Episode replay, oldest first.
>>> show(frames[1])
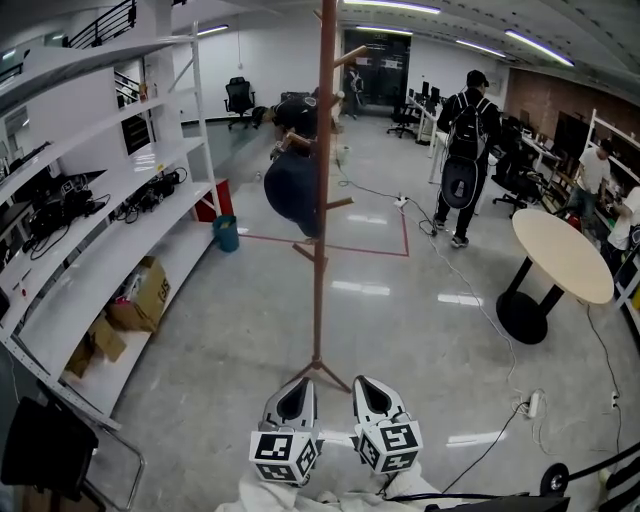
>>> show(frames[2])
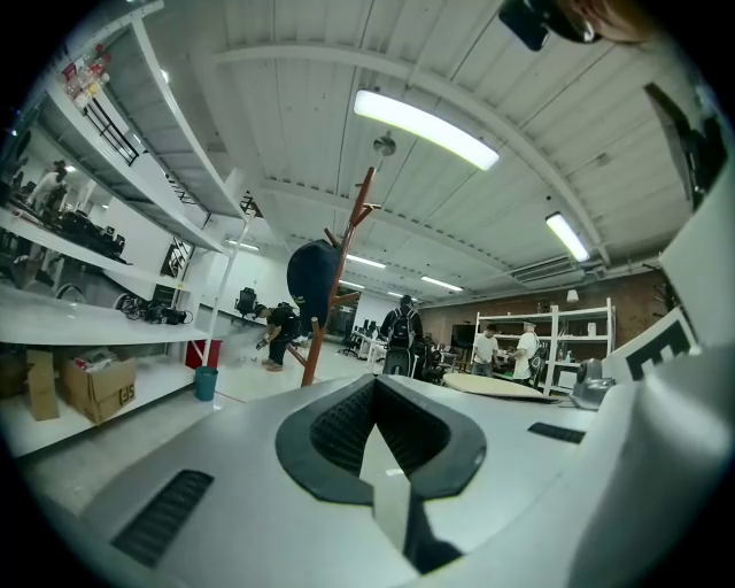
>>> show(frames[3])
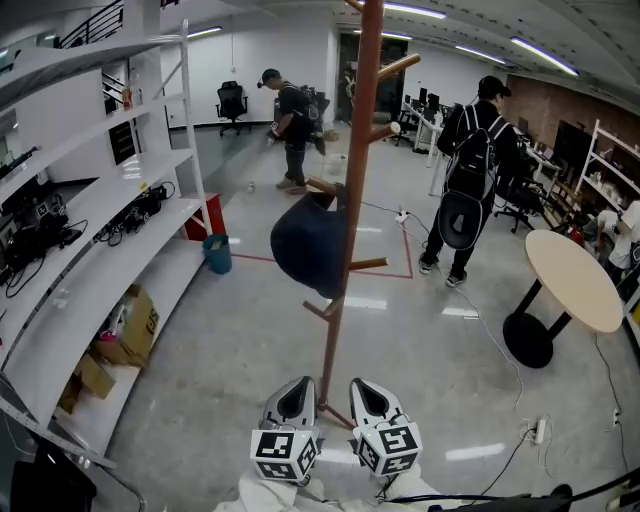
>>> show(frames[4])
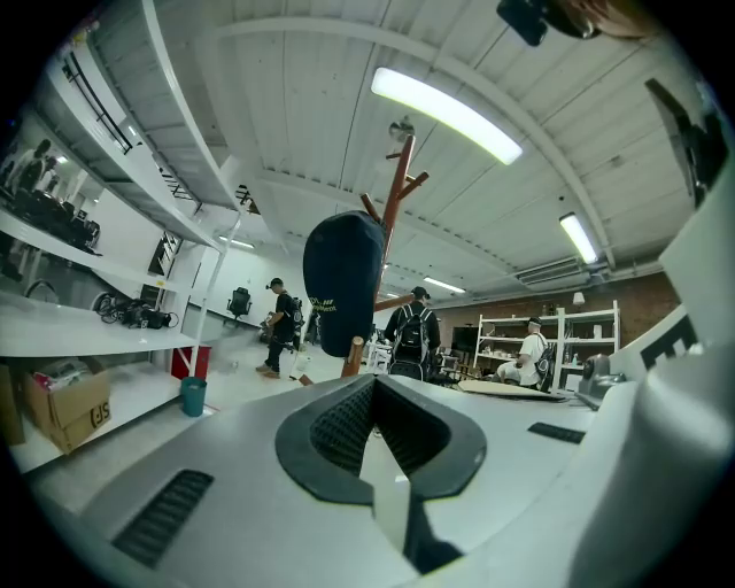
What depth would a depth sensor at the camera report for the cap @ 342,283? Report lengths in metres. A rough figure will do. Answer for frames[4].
0.3 meters
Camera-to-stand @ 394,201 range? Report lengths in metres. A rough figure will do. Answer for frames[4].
0.4 meters
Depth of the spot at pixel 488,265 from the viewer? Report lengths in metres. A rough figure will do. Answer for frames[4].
2.8 meters
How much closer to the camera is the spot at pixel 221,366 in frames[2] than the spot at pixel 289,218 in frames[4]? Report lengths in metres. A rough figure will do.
1.3 meters
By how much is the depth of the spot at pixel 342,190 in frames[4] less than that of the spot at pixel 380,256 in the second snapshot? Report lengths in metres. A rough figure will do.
2.0 meters
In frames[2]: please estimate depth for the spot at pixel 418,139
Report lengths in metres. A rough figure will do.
1.3 meters
